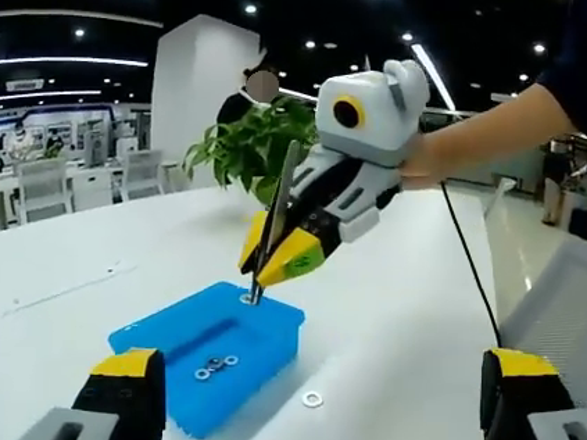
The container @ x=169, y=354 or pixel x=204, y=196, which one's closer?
the container @ x=169, y=354
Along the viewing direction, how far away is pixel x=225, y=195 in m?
~1.185 meters
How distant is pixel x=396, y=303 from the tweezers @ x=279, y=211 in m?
~0.285 meters
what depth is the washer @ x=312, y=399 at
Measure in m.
~0.230 meters
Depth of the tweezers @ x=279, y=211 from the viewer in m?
~0.198 meters
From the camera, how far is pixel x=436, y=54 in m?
~3.721 meters
